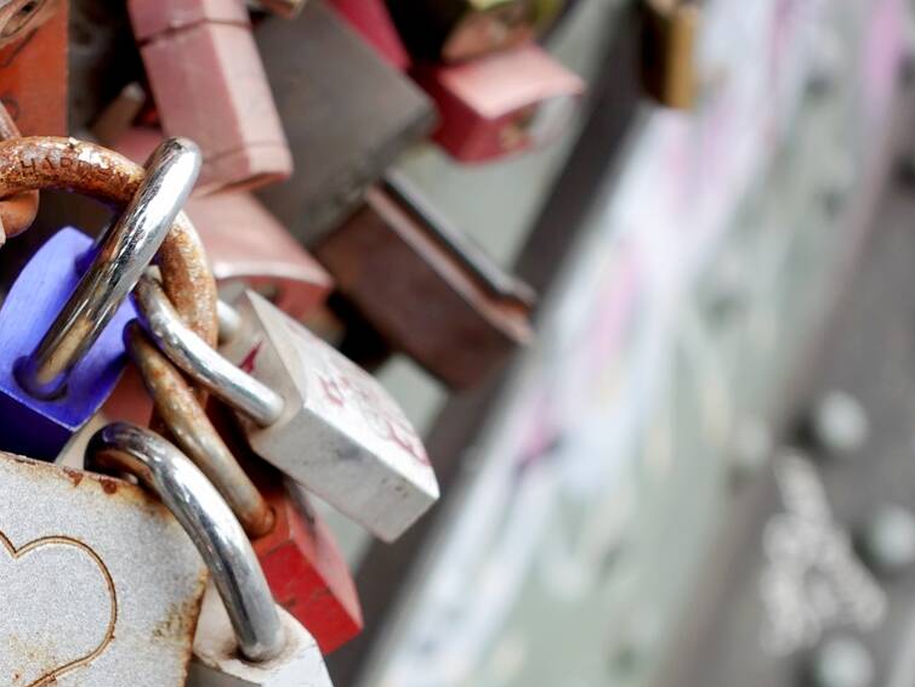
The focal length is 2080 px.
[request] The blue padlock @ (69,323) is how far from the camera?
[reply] 208 mm.
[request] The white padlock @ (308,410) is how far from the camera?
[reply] 219 mm.
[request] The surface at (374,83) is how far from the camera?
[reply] 296 mm.
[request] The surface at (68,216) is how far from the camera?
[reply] 246 mm.
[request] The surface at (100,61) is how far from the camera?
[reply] 267 mm.
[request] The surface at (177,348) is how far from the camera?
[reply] 213 mm.
